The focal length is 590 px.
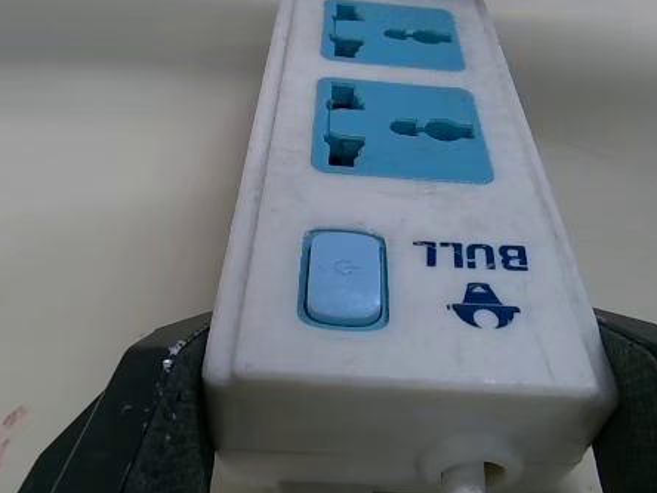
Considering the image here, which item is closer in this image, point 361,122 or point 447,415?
point 447,415

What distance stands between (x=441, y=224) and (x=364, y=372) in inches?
1.24

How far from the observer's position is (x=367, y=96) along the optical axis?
0.12 m

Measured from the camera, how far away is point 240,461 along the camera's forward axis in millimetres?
84

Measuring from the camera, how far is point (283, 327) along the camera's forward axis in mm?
78

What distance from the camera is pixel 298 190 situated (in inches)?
3.84

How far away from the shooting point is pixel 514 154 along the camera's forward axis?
0.11 metres

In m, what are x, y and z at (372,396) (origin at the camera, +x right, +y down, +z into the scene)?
(0.006, 0.019, 0.074)

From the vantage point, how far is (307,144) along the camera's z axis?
10.8cm

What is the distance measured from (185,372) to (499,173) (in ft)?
0.21

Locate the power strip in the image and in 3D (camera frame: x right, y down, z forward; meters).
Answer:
(401,210), at (0.012, -0.006, 0.096)

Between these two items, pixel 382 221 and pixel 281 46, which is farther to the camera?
pixel 281 46

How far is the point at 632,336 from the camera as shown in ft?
0.24

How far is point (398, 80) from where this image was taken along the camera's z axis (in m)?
0.13

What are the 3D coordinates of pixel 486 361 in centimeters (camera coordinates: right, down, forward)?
(2.1, 1.5, 7.7)

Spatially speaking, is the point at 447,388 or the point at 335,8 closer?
the point at 447,388
